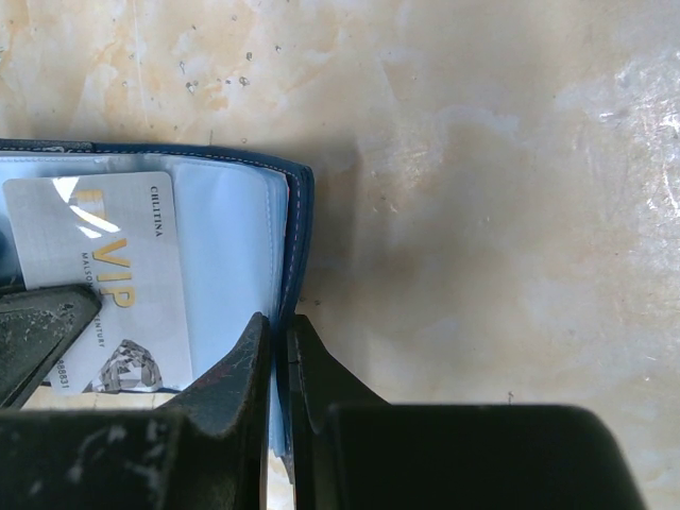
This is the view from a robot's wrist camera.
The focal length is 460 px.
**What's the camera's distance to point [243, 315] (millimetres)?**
153 mm

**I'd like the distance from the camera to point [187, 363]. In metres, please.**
0.172 m

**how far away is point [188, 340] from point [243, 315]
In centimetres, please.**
3.1 cm

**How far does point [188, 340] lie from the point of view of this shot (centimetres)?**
16.9 cm

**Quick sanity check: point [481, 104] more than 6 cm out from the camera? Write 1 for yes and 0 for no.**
1

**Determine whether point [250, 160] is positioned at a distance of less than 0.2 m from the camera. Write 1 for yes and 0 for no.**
1

